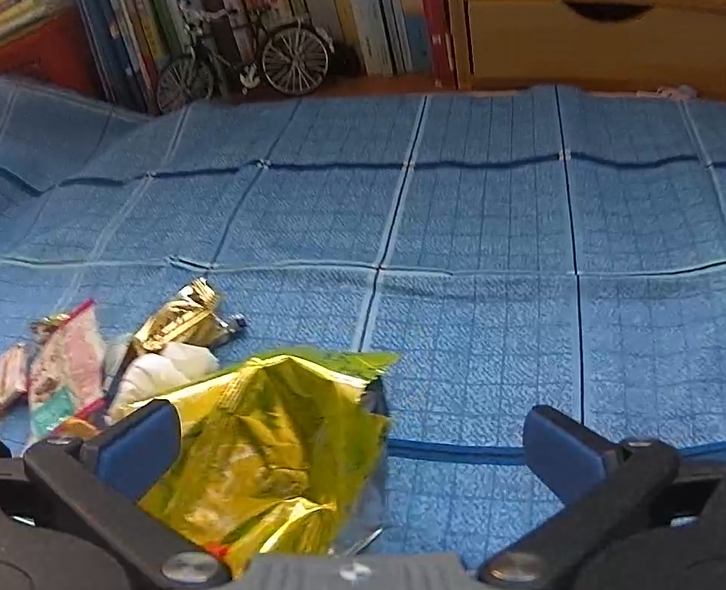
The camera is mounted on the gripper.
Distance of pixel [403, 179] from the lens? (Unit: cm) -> around 37.6cm
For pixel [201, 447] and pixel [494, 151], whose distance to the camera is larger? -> pixel [494, 151]
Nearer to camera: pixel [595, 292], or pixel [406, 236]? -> pixel [595, 292]
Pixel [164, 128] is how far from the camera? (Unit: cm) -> around 47.3cm
